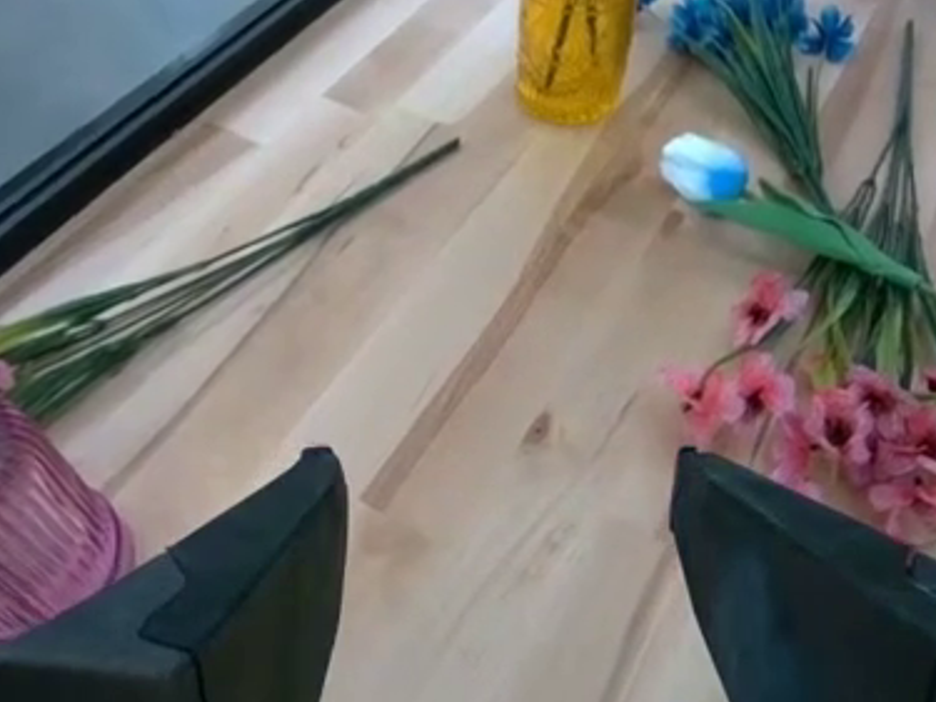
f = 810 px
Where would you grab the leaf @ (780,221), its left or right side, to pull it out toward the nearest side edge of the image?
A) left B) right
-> B
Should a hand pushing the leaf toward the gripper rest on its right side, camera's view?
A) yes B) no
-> A
